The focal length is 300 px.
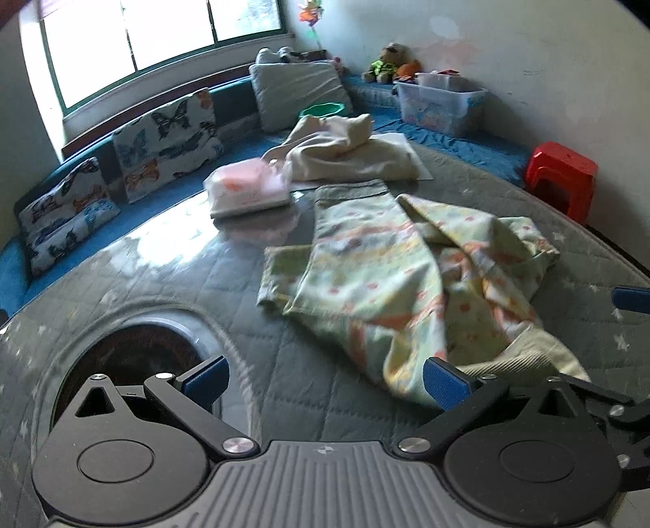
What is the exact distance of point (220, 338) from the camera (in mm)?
272

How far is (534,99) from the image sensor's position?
38.63 inches

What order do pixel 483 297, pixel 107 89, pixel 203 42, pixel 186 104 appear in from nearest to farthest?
pixel 483 297 → pixel 186 104 → pixel 107 89 → pixel 203 42

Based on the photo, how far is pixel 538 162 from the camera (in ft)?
3.028

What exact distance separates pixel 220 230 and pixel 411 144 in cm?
39.1

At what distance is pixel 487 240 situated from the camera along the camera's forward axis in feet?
0.774

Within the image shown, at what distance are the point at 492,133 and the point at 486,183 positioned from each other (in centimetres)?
128.5

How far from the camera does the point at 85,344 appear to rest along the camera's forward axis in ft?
0.934

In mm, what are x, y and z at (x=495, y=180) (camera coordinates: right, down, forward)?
(273, -170, 414)

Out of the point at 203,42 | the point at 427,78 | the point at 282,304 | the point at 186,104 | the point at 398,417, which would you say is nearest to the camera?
the point at 398,417

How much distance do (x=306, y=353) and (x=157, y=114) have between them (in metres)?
1.682

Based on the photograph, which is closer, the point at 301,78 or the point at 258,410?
the point at 258,410

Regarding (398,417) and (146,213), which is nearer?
(398,417)

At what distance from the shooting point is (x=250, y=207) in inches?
15.89

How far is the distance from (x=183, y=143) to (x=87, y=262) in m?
1.287

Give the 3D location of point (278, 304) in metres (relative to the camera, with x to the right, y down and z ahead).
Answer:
(-0.044, 0.017, 0.276)

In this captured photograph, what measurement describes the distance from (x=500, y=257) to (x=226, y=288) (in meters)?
0.286

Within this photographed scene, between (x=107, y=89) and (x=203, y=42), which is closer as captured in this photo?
(x=107, y=89)

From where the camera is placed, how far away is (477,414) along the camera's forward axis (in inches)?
2.72

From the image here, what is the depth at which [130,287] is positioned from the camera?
34.3 centimetres

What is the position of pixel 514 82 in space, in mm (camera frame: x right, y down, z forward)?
(925, -1001, 1014)

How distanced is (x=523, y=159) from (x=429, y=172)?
41.83 inches

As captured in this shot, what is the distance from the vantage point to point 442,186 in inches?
16.25
